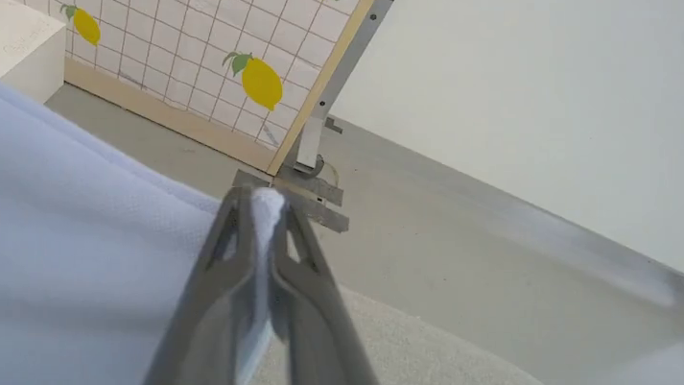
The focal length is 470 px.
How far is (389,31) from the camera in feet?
3.010

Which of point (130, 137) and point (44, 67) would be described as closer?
point (44, 67)

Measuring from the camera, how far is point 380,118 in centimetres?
106.2

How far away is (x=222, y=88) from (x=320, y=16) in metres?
0.232

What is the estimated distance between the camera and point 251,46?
770 millimetres

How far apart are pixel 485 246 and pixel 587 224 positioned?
24.2cm

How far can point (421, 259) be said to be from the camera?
1030 millimetres

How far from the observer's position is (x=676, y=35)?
0.873 meters

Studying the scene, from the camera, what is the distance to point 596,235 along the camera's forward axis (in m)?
1.321

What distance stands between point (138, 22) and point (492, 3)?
615 mm

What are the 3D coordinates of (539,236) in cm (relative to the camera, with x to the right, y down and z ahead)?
(46.1, 10.1, 125.6)

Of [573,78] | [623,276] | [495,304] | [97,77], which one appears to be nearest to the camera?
[97,77]

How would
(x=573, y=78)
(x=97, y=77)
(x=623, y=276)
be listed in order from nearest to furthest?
(x=97, y=77)
(x=573, y=78)
(x=623, y=276)

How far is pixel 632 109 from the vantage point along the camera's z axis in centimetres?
98.1

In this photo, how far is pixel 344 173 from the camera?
1.094 metres

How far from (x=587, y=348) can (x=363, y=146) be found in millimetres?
607

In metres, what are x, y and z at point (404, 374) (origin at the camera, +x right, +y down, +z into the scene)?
(0.048, 0.146, 0.412)

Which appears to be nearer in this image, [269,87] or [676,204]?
[269,87]

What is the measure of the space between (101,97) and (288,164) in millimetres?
413

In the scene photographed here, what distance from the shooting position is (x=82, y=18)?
2.505 ft

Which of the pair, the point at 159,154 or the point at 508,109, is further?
the point at 508,109

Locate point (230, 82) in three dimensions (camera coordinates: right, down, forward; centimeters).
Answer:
(-19.6, -19.8, 82.6)

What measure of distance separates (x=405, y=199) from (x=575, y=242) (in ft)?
1.511
